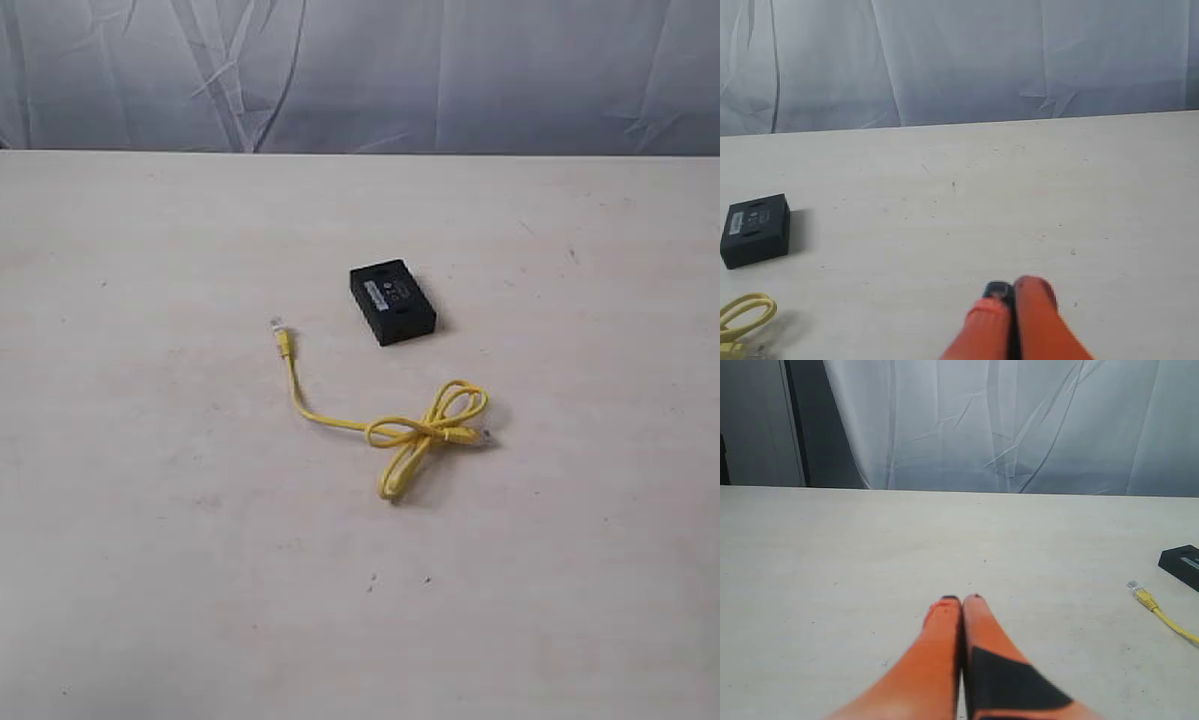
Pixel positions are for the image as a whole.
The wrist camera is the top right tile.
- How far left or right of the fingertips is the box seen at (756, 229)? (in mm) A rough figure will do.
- Left 244 mm.
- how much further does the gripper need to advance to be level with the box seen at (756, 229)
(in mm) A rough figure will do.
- 305 mm.
